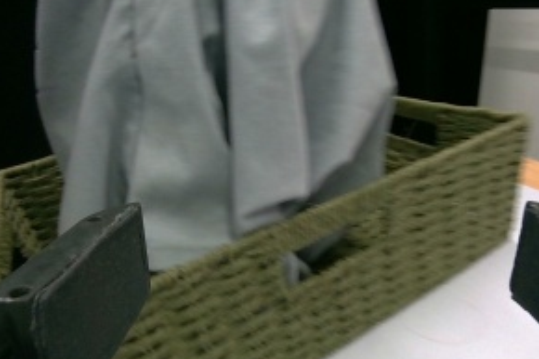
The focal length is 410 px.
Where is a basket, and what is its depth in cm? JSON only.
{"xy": [233, 328], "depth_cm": 22.9}
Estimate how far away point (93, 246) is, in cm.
7.3
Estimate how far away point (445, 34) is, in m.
1.332
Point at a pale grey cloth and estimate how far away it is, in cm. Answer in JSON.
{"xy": [214, 77], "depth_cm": 21.1}
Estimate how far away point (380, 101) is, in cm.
24.0
